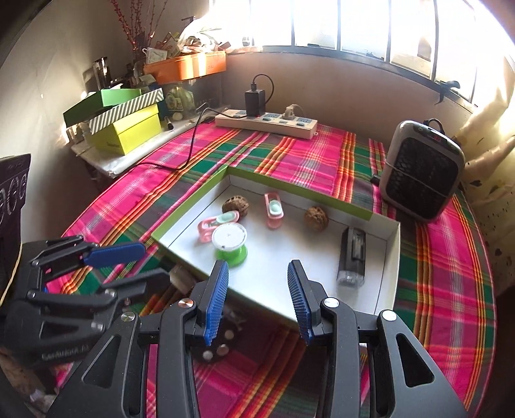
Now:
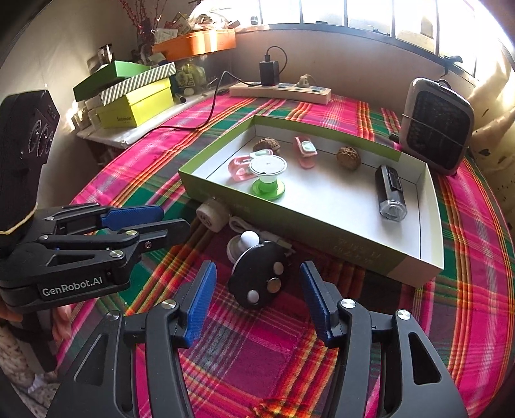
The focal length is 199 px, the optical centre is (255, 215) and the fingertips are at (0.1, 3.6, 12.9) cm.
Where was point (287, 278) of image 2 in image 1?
[239, 339]
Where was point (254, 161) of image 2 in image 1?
[217, 231]
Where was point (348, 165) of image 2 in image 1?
[314, 227]
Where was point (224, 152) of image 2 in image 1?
[195, 209]
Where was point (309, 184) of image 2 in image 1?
[272, 248]
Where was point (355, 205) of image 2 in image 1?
[313, 272]
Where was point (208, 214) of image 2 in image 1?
[174, 283]
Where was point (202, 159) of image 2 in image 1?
[172, 220]
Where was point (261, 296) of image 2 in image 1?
[215, 354]
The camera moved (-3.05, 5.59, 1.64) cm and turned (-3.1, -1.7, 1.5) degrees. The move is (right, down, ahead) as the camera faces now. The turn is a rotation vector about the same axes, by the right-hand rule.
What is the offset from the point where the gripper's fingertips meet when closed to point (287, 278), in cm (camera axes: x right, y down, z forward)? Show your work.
Match in image 1: (239, 339)
Lens distortion: too large to triangulate
Depth by eye ≈ 14.0 cm
Right of the camera ≈ 2.4 cm
Down from the camera ≈ 4.6 cm
From the fingertips = (right, down, depth) - fingertips = (2.4, 4.6, 14.0) - (0.1, 3.6, 12.9) = (2.3, 1.0, 1.1) cm
Is that point where the fingertips would close? maybe
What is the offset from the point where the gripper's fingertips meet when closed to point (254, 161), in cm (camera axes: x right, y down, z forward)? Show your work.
Match in image 1: (217, 231)
Lens distortion: small
Without the rotation = (217, 231) rotated by (3.1, 1.7, -1.5) degrees = (223, 221)
Shift in y = 221 - 161 = 60 px
Pixels from centre = 221 - 215 = 6 px
Depth = (focal length * move down - pixels from centre * move ahead) / shift = (199 * 5.59 - 6 * 1.64) / 60 = (1112.41 - 9.84) / 60 = 1102.57 / 60 = 18.4 cm
Right of the camera ≈ -0.1 cm
Down from the camera ≈ -5.2 cm
From the fingertips = (right, down, depth) - fingertips = (-0.1, -5.2, 18.4) - (0.1, 3.6, 12.9) = (-0.2, -8.8, 5.5) cm
Is that point where the fingertips would close? no
